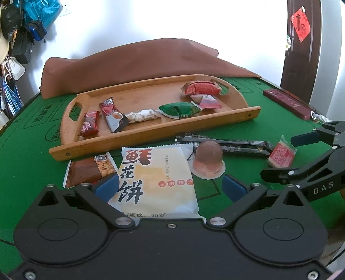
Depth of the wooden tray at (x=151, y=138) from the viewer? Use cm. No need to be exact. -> The estimated depth of the wooden tray at (x=151, y=138) from the camera is 25 cm.
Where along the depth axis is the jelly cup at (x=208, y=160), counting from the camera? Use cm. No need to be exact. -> In camera coordinates, the jelly cup at (x=208, y=160) has a depth of 19 cm.
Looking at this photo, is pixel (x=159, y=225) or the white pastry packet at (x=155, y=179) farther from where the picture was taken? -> Comparing pixel (x=159, y=225) with the white pastry packet at (x=155, y=179), the object at greater depth is the white pastry packet at (x=155, y=179).
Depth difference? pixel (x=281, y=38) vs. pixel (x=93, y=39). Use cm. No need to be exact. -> Relative to pixel (x=93, y=39), pixel (x=281, y=38) is further back by 14 cm.
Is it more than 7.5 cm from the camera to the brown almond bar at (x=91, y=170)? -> yes
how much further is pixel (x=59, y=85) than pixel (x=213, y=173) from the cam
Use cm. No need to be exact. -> Seen from the camera, pixel (x=59, y=85) lies further off than pixel (x=213, y=173) by about 27 cm.
